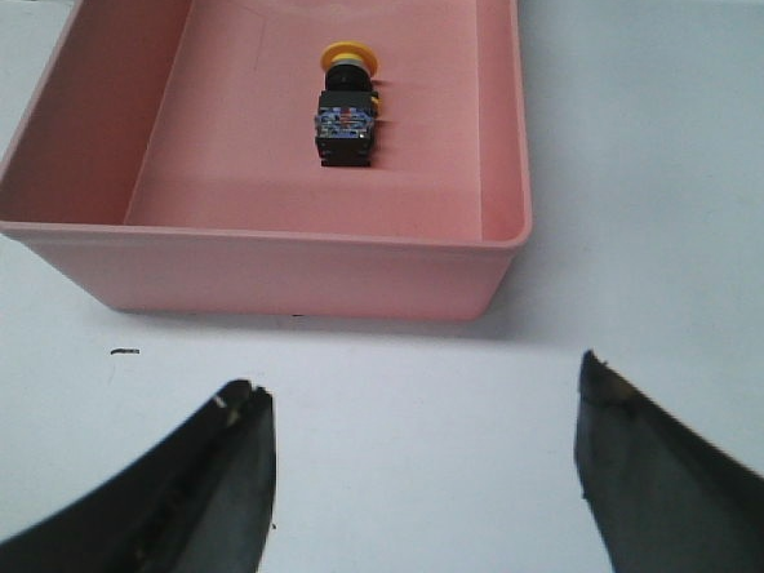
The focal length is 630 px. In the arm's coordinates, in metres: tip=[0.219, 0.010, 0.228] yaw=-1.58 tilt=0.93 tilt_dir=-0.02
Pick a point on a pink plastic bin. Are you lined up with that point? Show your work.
Pink plastic bin: at (164, 178)
Where the gripper would land, going straight down: (419, 566)
Gap right in the picture ≈ -0.158 m
Gap up in the picture ≈ 0.221 m
Picture right, in the arm's axes = (cos(yaw), sin(yaw)) = (cos(-1.58), sin(-1.58)) = (-0.009, -1.000)
Picture up, in the arm's axes = (-sin(yaw), cos(yaw)) = (1.000, -0.009)
Move = gap right * picture right + gap up * picture up = -0.158 * (-0.009, -1.000) + 0.221 * (1.000, -0.009) = (0.222, 0.156) m
Target = tip + move = (0.219, 0.010) + (0.222, 0.156) = (0.441, 0.166) m
Length of the move = sqrt(0.222^2 + 0.156^2) = 0.271 m
Lined up (within 0.02 m)? 0.271 >= 0.02, so no
